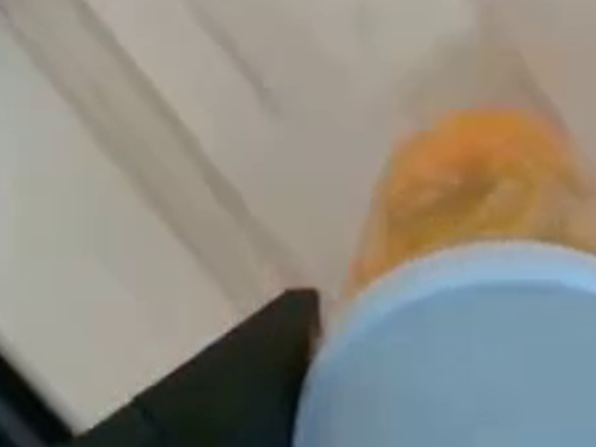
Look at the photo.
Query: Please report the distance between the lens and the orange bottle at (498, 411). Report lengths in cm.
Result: 7.9
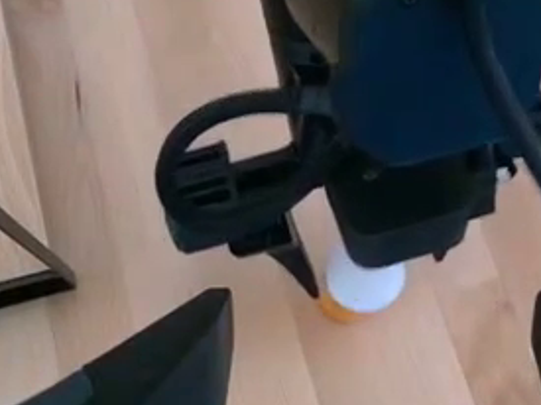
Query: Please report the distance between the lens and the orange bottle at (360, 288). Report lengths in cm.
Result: 33.9
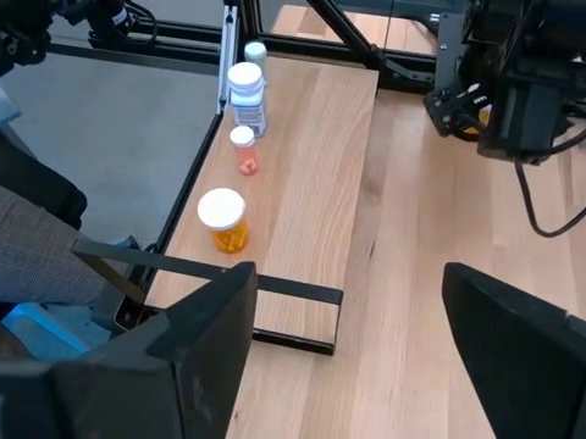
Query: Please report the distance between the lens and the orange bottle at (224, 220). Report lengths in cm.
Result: 37.9
